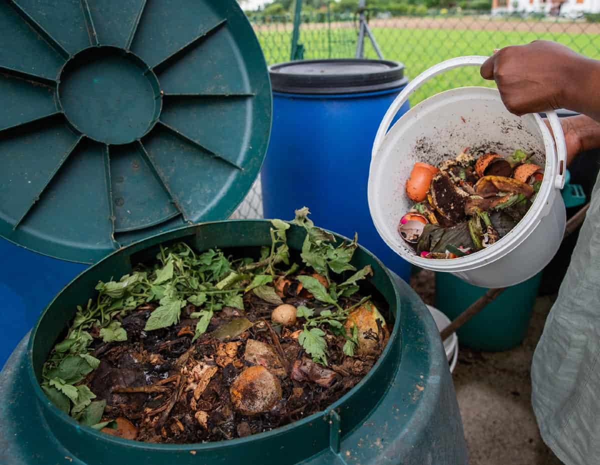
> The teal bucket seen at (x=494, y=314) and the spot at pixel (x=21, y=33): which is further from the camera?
The teal bucket seen at (x=494, y=314).
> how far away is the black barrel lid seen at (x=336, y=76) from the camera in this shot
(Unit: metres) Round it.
2.16 metres.
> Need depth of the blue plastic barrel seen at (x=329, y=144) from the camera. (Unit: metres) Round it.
2.23 metres.
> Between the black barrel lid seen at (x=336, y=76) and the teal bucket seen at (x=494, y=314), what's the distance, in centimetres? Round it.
97 centimetres.
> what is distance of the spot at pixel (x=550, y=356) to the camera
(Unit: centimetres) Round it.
170 centimetres.
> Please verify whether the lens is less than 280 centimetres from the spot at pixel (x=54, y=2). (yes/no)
Yes.
